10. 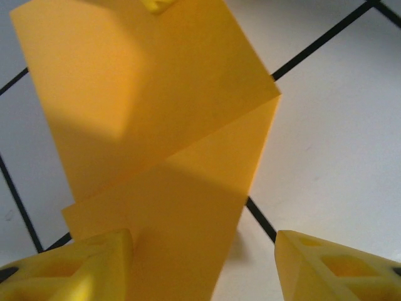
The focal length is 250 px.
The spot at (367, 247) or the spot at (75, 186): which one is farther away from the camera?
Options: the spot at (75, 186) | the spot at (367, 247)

the spot at (75, 186)

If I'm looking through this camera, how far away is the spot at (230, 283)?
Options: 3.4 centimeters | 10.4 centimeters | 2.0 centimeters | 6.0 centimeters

10.4 centimeters

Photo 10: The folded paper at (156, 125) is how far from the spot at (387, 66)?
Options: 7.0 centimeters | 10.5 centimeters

10.5 centimeters

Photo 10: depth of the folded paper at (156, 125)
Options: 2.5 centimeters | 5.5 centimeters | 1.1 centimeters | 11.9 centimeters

11.9 centimeters

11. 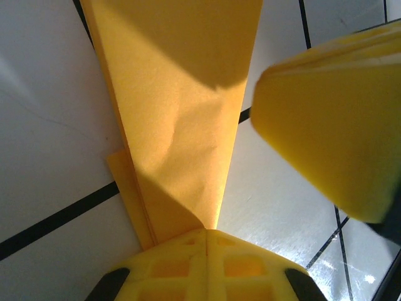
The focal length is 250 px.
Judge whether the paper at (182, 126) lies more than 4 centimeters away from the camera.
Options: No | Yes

Yes

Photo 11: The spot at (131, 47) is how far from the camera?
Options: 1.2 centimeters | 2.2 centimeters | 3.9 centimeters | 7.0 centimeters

7.0 centimeters

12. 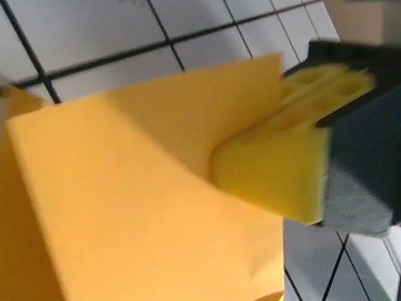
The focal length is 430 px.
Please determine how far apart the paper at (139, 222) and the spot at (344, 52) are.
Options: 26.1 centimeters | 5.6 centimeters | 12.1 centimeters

12.1 centimeters

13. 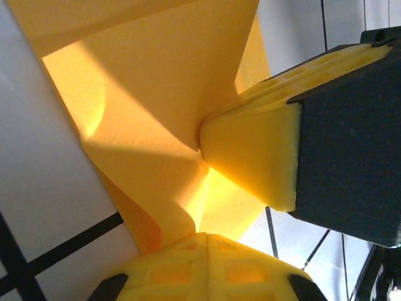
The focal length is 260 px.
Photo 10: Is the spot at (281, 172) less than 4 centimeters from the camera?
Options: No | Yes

No

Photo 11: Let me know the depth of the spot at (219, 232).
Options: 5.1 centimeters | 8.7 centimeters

8.7 centimeters

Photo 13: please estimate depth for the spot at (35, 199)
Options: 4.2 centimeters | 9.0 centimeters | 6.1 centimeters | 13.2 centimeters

6.1 centimeters

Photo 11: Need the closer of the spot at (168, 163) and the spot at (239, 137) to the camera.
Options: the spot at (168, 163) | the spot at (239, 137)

the spot at (168, 163)

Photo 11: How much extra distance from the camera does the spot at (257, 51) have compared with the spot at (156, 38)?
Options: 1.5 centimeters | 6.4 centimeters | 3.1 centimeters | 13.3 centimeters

3.1 centimeters

